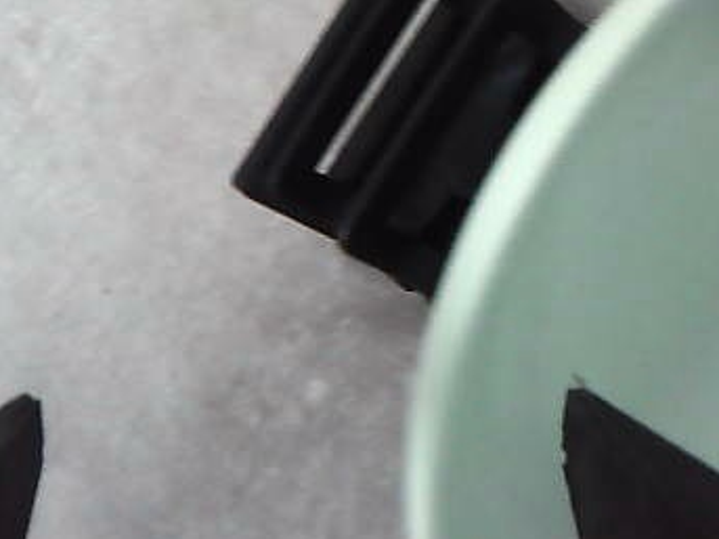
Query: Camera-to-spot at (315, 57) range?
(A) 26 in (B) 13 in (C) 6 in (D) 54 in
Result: B
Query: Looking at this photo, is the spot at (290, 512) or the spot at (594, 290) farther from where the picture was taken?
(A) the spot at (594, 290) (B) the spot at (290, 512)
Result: B
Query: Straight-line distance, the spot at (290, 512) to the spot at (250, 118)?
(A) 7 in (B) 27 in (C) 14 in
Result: A
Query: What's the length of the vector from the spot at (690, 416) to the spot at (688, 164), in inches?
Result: 2 in.
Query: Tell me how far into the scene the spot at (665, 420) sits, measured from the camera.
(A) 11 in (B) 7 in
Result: B
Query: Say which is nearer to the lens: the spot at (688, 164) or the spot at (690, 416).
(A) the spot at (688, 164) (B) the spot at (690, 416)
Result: A
